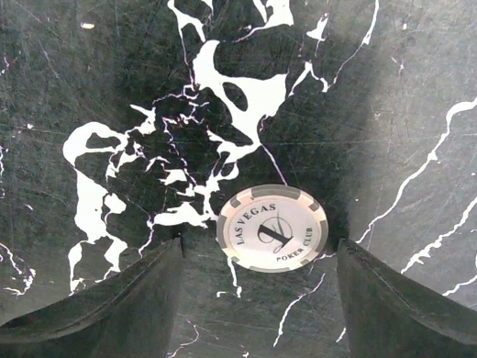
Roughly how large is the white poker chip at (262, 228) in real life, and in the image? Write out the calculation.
Physical size ≈ 4.0 cm
Edge pixels: (216, 228), (327, 228)
Size in pixels = 327 − 216 = 111 px
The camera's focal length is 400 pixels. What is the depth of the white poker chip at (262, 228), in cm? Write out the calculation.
Distance = focal length × physical size ÷ size in pixels = 400 × 4.0 ÷ 111 = 14.4 cm
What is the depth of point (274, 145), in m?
0.125
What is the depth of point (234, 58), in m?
0.109
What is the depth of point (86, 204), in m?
0.139
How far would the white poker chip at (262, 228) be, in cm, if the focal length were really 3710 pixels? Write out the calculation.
Distance = focal length × physical size ÷ size in pixels = 3710 × 4.0 ÷ 111 = 133.7 cm
